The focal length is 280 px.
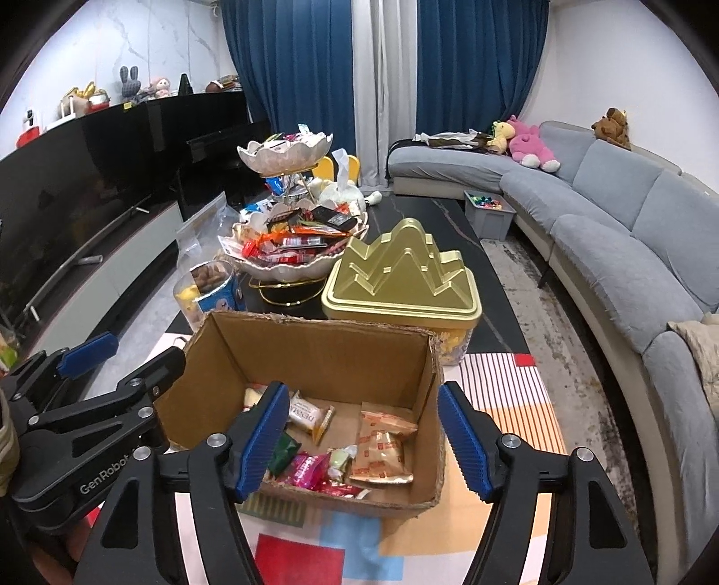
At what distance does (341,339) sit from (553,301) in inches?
48.99

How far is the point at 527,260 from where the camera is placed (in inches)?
53.71

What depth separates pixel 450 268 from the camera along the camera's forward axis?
1.094 feet

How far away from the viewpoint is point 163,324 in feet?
3.53

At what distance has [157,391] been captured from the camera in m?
0.10

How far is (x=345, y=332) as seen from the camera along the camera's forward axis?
10.15 inches

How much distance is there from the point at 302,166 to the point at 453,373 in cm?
45.0

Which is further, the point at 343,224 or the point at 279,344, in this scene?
the point at 343,224

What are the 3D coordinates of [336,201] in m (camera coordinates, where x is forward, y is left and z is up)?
(0.679, 0.071, 0.281)

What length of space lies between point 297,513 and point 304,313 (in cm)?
33.3

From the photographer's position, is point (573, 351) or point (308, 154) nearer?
point (308, 154)

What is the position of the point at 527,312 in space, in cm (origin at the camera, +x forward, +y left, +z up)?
(104.8, -70.9, -1.3)

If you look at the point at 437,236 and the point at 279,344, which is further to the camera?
the point at 437,236

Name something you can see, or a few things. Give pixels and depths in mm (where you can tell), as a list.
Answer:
- gold mountain-shaped tin [400,279]: 327 mm
- grey sofa [629,234]
- open cardboard box [315,356]: 286 mm
- two-tier white bowl stand [288,243]: 447 mm

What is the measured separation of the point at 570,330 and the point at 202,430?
1.28m

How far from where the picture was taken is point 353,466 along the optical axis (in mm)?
264

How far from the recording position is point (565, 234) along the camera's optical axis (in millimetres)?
862

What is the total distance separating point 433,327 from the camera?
1.137 feet
